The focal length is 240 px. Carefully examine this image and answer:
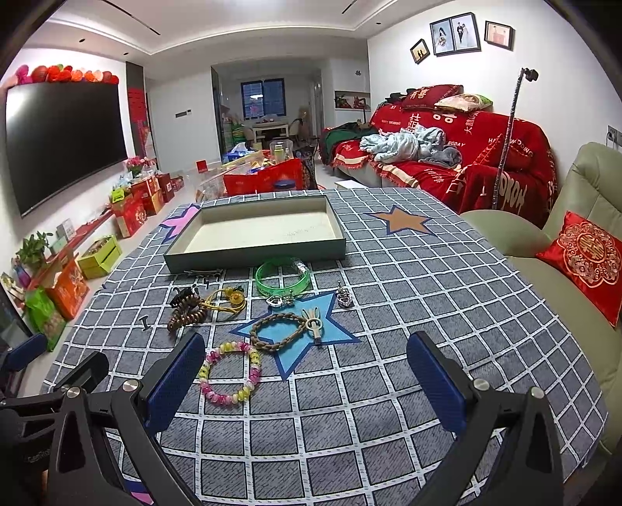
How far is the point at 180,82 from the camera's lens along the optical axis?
3.226 m

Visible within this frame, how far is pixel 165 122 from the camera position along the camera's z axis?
140.39 inches

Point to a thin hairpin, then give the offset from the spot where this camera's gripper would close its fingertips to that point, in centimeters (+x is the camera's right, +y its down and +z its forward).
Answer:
(202, 271), offset (-15.8, -2.8, 21.7)

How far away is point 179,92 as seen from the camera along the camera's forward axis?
3330 mm

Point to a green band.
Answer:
(283, 278)

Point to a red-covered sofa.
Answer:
(478, 155)

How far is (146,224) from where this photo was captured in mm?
2095

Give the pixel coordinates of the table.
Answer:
(446, 295)

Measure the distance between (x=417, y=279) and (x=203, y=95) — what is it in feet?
16.947

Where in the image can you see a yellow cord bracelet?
(229, 301)

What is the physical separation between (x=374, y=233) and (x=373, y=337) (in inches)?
9.33

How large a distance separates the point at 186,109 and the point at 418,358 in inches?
208.09

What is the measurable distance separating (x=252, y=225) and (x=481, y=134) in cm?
173.0

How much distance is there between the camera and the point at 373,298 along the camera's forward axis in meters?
0.286

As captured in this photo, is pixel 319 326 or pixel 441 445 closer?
pixel 441 445

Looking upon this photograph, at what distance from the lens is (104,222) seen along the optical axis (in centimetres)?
161.4

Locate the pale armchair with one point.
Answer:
[593,185]

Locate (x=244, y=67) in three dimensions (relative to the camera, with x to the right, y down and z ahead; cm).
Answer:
(-136.6, -452.3, 394.5)

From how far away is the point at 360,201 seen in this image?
1.868 feet

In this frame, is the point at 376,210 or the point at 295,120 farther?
the point at 295,120

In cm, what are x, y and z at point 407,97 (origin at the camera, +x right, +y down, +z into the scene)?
(109.0, -177.9, 188.3)

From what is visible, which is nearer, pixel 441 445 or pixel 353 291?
pixel 441 445

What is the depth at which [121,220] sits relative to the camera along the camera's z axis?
176.1cm
